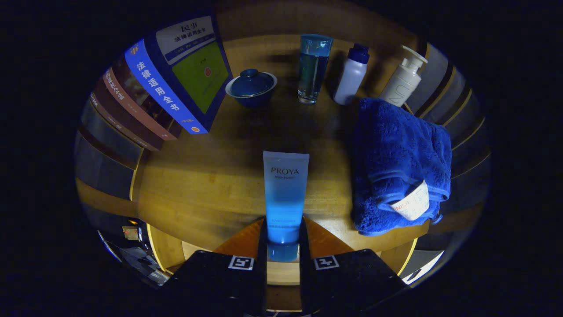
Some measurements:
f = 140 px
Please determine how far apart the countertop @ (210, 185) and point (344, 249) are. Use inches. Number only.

6.3

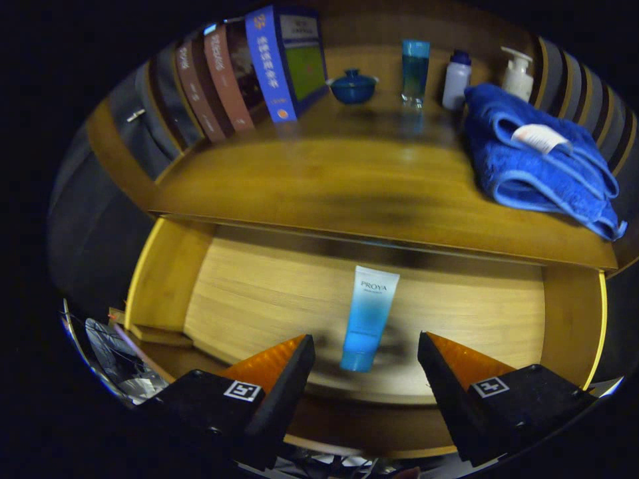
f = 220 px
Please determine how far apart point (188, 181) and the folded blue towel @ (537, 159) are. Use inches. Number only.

14.6

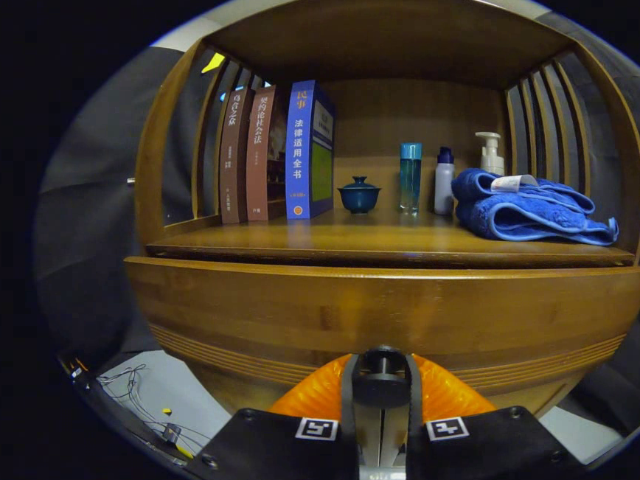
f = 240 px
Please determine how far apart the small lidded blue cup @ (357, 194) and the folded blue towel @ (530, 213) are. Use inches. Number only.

11.3

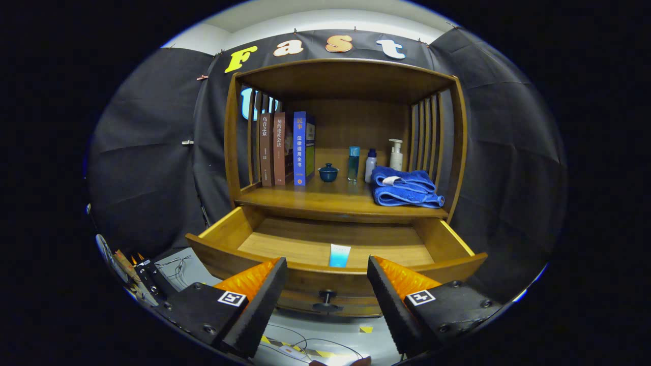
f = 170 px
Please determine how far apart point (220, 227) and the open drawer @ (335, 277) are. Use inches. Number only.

11.2

